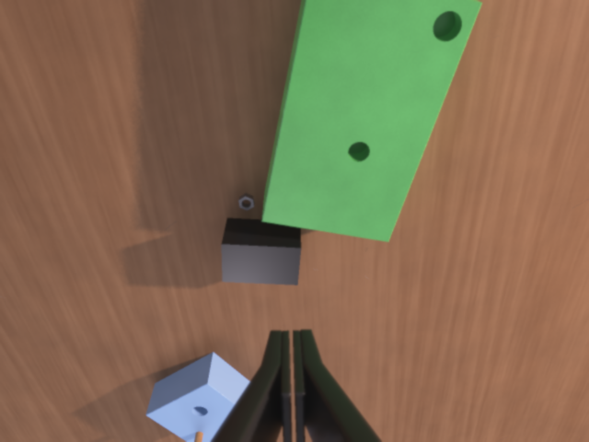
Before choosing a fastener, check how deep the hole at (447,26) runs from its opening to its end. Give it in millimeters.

11

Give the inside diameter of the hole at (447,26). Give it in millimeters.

14

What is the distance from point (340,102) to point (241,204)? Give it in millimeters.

106

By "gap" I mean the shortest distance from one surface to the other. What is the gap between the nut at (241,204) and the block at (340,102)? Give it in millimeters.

8

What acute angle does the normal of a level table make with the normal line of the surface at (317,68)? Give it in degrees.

0

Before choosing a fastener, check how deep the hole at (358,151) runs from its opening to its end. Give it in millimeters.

11

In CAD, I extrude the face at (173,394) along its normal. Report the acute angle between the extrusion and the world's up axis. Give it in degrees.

89

